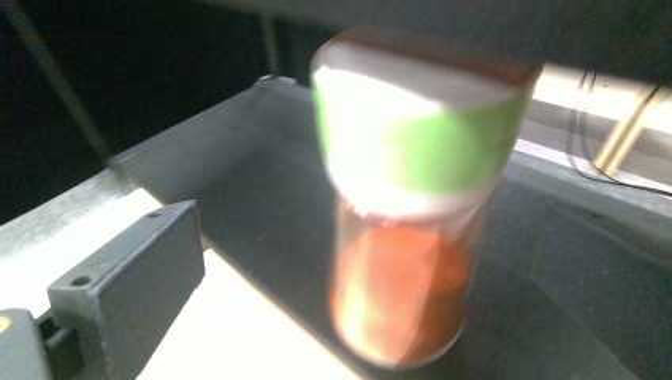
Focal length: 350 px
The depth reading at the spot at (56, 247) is 41 cm.
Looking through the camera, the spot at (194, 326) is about 32 cm away.
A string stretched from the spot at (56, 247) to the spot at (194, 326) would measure 22 cm.
